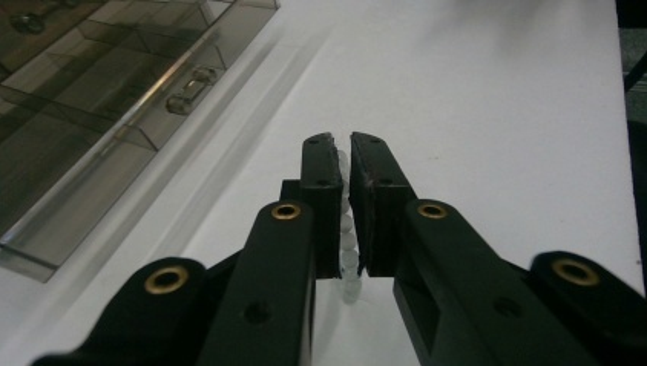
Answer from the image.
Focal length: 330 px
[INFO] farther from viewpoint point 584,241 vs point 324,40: Point 324,40.
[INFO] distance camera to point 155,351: 48 mm.
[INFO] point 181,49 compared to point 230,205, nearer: Point 230,205.
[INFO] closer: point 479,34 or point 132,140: Point 132,140.
